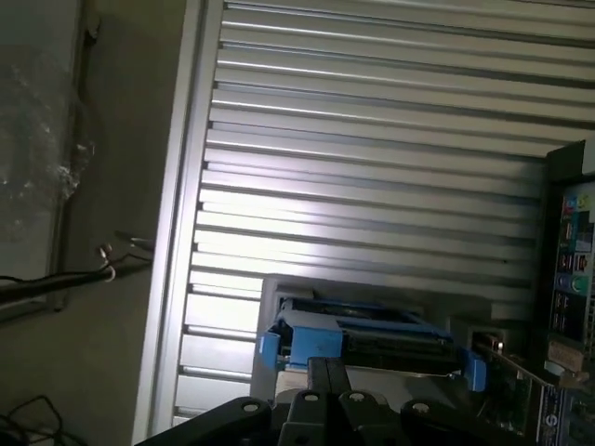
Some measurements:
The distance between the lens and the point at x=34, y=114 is 42.1 inches.
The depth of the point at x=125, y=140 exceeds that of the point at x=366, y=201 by 33.4 inches.
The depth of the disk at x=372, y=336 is 7.8 inches.
